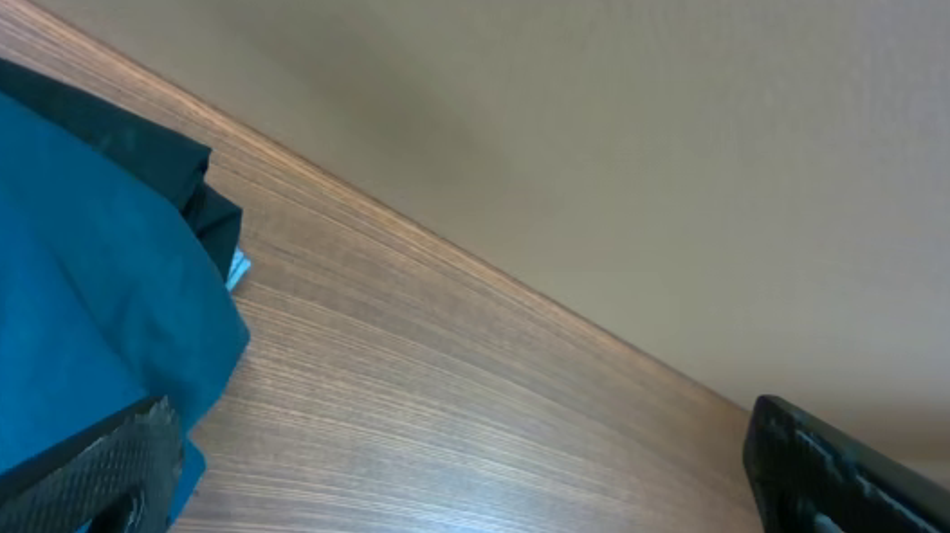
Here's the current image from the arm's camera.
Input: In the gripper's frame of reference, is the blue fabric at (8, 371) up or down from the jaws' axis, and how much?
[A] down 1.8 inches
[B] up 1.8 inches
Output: A
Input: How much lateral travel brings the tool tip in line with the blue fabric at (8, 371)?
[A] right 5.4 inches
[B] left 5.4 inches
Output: B
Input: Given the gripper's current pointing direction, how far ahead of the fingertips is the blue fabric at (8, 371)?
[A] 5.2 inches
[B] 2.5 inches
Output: B
